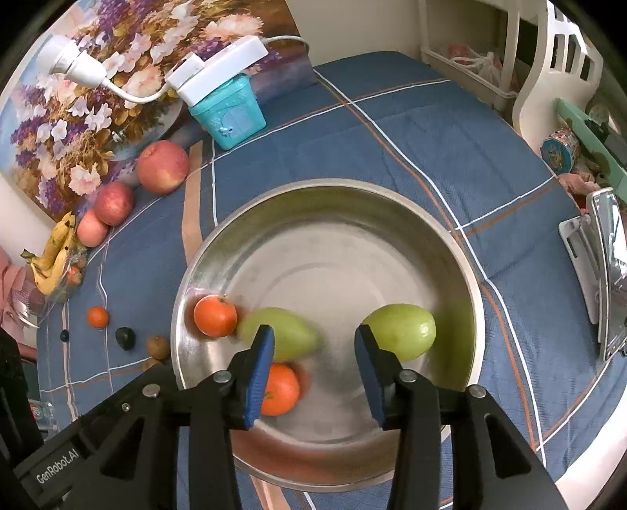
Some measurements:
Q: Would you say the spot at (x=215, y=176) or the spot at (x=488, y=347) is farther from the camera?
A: It's the spot at (x=215, y=176).
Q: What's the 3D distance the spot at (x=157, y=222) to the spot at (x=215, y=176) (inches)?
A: My estimate is 4.0in.
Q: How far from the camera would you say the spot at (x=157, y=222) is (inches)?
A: That's 10.5in.
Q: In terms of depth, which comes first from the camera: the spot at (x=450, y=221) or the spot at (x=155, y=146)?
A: The spot at (x=450, y=221), it seems.
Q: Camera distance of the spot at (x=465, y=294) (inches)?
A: About 5.3in.
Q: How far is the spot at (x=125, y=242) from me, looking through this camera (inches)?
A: Looks like 11.2in.
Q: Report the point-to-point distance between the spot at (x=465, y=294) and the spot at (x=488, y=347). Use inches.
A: My estimate is 2.1in.
